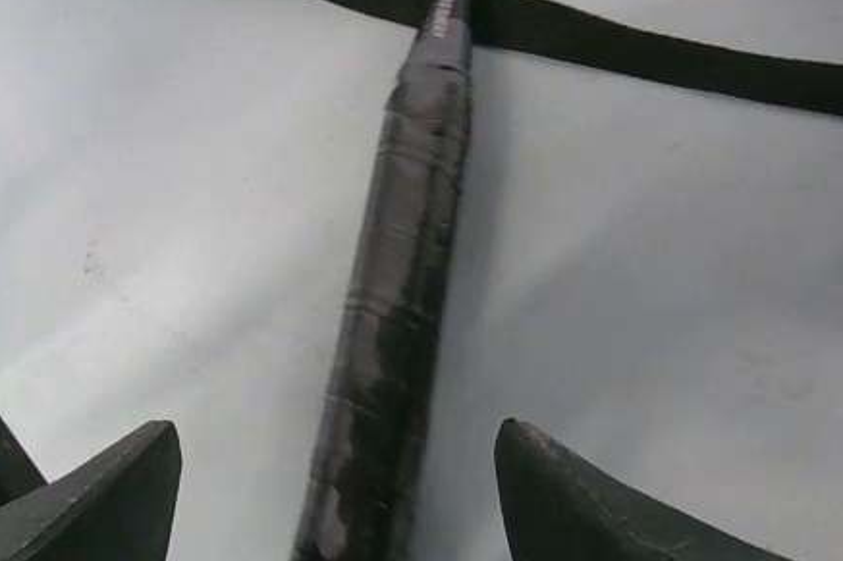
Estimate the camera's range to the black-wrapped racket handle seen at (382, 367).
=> Roughly 18.0 centimetres from the viewpoint.
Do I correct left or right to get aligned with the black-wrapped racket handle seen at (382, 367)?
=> Going by the photo, right.
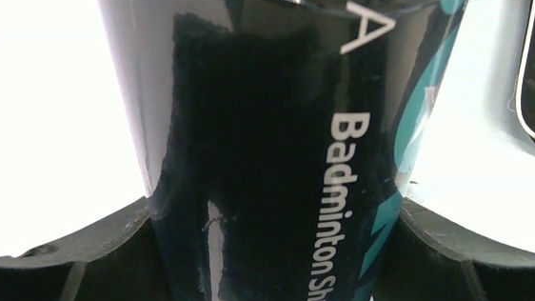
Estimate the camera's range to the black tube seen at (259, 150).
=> Roughly 6.3 centimetres from the viewpoint.
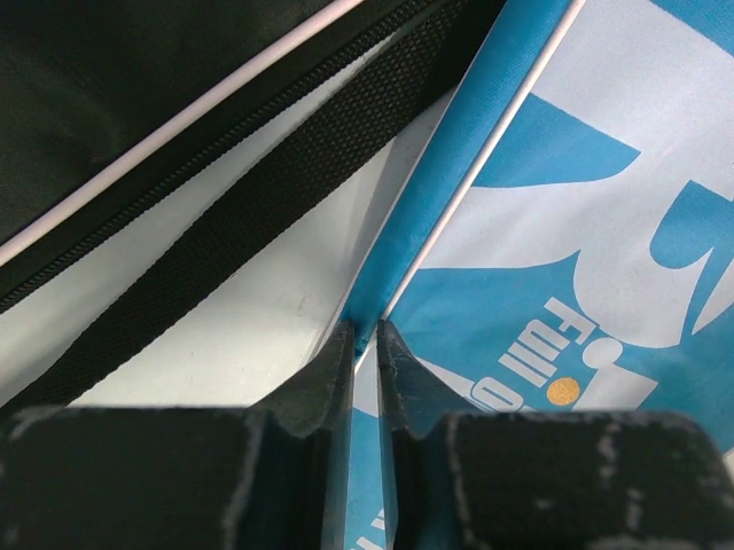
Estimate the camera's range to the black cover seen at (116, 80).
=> Roughly 9.2 centimetres from the viewpoint.
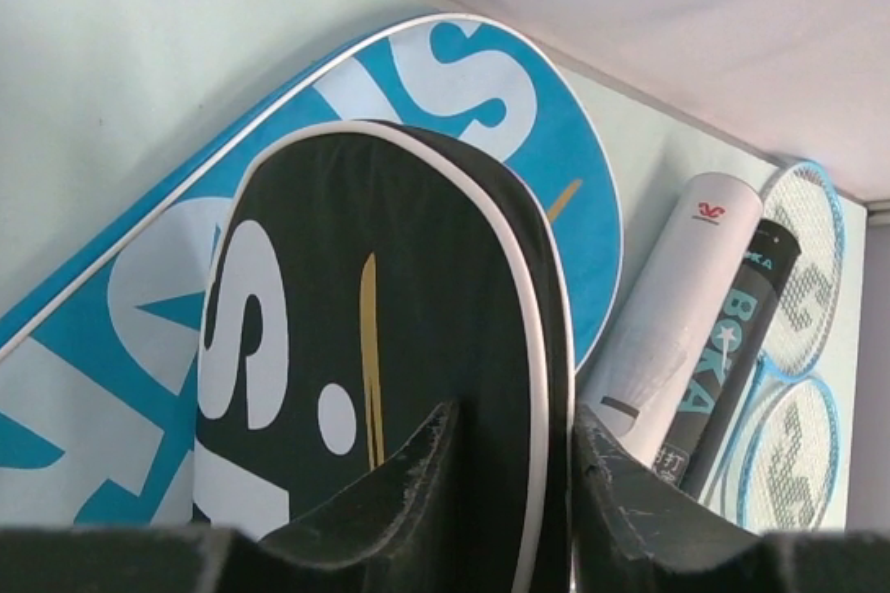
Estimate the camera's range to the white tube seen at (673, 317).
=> Roughly 44.7 centimetres from the viewpoint.
